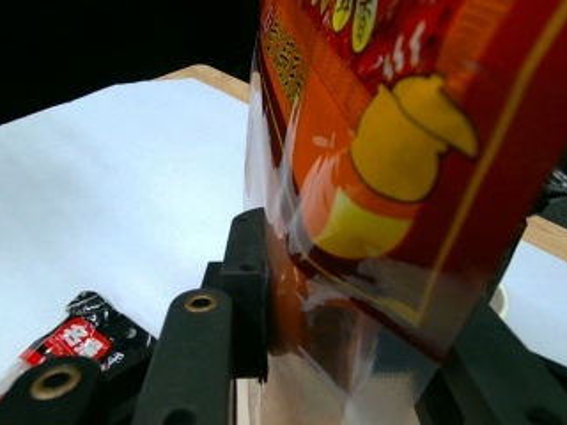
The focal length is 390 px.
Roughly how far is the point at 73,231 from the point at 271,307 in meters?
0.365

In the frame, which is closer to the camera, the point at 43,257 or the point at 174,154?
the point at 43,257

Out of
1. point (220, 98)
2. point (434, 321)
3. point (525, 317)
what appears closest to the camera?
point (434, 321)

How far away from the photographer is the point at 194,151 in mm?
485

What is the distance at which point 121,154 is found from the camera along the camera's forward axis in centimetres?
47.5

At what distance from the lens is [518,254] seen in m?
0.367

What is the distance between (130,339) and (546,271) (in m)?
0.363

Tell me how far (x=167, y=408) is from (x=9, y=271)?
0.373 meters

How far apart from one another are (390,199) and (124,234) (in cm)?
37.1

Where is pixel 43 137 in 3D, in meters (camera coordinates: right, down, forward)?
(-0.320, -0.101, 0.502)

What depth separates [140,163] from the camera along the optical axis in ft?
1.521

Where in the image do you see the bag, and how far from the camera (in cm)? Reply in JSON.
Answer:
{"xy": [394, 177], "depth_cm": 4.5}

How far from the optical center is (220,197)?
421 mm

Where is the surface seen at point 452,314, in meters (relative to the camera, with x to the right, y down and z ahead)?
(0.023, 0.014, 0.052)

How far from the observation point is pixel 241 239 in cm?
9.3

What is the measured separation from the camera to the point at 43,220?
0.388 m

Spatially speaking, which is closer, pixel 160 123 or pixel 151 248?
pixel 151 248

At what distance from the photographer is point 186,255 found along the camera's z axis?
35.7cm
